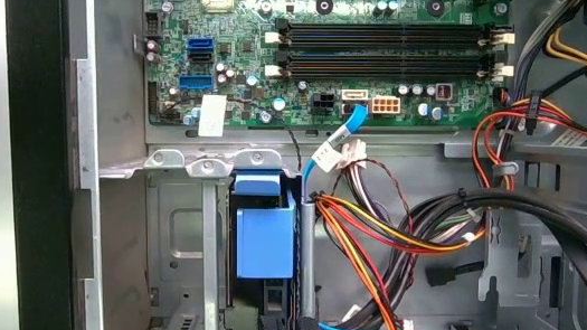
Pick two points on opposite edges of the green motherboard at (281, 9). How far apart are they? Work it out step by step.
Physical span: about 24.0 cm
Edge pixels: (145, 9), (507, 9)
Span in pixels = 507 - 145 = 362 px
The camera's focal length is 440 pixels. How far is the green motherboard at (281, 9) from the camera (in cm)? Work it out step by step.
Depth = focal length * physical span / span in pixels = 440 * 24.0 / 362 = 29.2 cm
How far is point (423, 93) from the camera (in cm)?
29.2
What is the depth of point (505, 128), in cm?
28.7
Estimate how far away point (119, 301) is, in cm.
24.2
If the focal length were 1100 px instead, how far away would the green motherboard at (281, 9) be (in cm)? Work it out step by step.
Depth = focal length * physical span / span in pixels = 1100 * 24.0 / 362 = 72.9 cm
